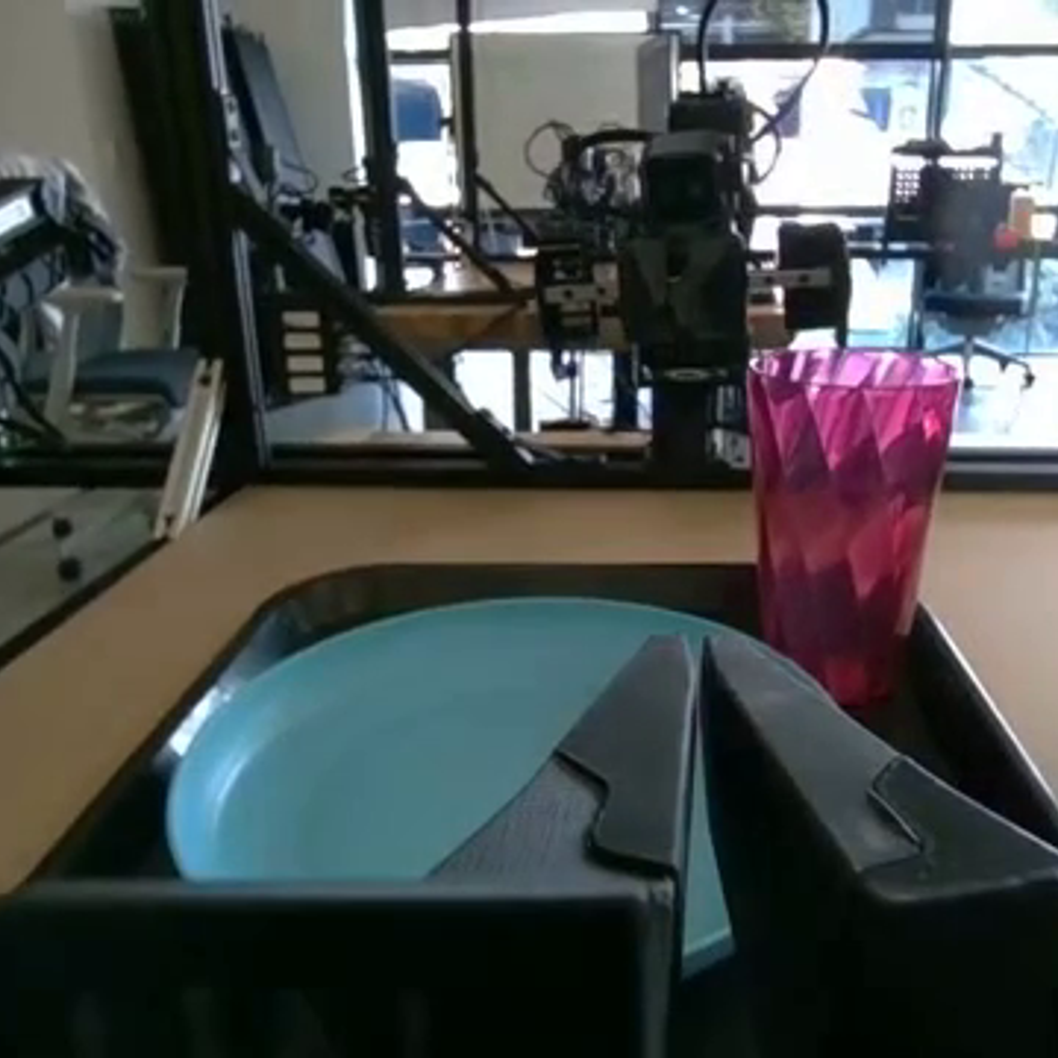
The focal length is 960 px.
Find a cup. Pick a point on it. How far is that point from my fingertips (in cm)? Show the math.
Where the fingertips would meet: pixel (719, 690), depth ≈ 10.9 cm
Cup: pixel (847, 407), depth ≈ 38.0 cm
Forward = object depth - fingertip depth = 38.0 - 10.9 = 27.1 cm
Right of the fingertips ≈ 7.7 cm
Down from the fingertips ≈ -6.6 cm
Total distance = √(forward² + right² + down²) = √(27.1² + 7.7² + (-6.6)²) = 28.9 cm
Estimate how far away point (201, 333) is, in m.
0.758
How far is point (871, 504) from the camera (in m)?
0.395
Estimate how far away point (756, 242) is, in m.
0.574
